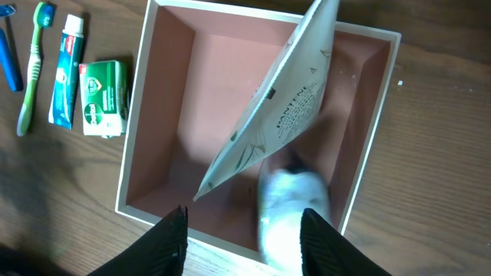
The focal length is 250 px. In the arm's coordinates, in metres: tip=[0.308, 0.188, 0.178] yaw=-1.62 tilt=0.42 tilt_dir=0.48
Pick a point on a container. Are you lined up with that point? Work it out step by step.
Container: pixel (212, 43)
Where the gripper would land: (280, 157)
Gap right in the picture ~ -0.079 m
Gap up in the picture ~ 0.127 m
Picture right, in the arm's axes = (cos(yaw), sin(yaw)) = (cos(-1.62), sin(-1.62)) = (-0.049, -0.999)
Picture up, in the arm's axes = (-sin(yaw), cos(yaw)) = (0.999, -0.049)
Move = gap right * picture right + gap up * picture up = -0.079 * (-0.049, -0.999) + 0.127 * (0.999, -0.049) = (0.131, 0.073) m
New position = tip + move = (0.308, 0.188) + (0.131, 0.073) = (0.439, 0.261) m
Distance to move = sqrt(0.131**2 + 0.073**2) = 0.150 m
Lined up (within 0.02 m)? 0.150 >= 0.02, so no
